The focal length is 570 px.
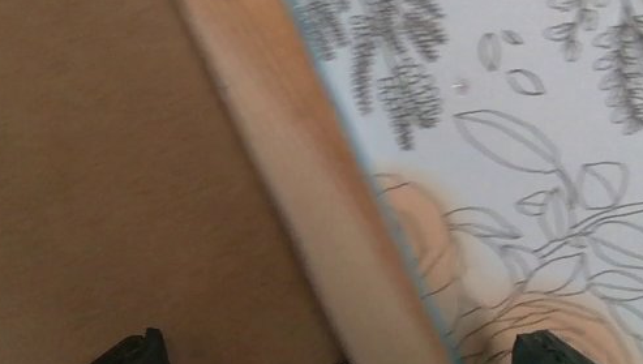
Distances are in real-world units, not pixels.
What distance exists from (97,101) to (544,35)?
3.38 inches

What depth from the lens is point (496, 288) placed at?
0.108m

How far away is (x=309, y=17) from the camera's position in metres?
0.107

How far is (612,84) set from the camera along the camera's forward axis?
10.2 cm

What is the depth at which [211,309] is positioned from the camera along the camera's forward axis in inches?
4.36

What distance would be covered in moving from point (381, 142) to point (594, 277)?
47 millimetres

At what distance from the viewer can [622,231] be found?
10.4 centimetres

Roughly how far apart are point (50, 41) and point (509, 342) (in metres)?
0.107

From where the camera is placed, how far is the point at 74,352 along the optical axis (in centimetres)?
11.4

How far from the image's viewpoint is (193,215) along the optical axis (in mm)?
110

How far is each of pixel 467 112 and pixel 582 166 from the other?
23 millimetres

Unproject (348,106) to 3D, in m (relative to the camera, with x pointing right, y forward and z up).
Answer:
(0.005, 0.108, 0.014)

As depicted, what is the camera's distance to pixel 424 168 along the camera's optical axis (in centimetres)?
10.7

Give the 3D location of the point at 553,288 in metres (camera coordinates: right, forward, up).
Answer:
(0.044, 0.107, -0.020)

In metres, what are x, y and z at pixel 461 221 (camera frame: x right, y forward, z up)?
(0.027, 0.108, -0.007)

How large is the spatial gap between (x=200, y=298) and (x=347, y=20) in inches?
2.38

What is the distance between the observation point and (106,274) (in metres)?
0.112
